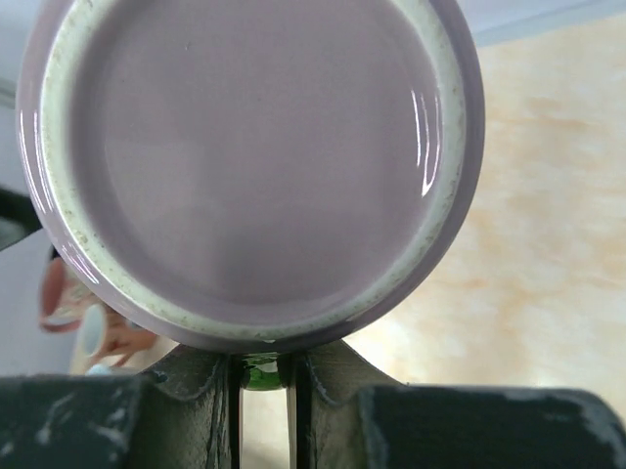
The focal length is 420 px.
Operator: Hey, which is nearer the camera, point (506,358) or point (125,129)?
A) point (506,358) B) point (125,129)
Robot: B)
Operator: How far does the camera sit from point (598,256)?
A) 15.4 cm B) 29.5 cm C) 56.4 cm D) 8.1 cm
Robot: B)
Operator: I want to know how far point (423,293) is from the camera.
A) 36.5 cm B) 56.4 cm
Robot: A)
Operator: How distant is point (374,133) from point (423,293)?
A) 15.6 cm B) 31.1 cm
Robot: B)
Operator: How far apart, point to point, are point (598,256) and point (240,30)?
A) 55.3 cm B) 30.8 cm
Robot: B)
